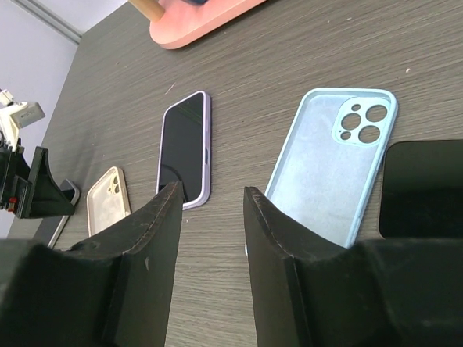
Is the separation between the beige case at <109, 206> and the tool tip below 20 cm? True or false?
false

Check whether the light blue case at <321, 183> sits less than 8 cm away from the jaw tips. True or false?
false

The black phone at <423, 196> closer than 30 cm to the fingertips? True or false?
true

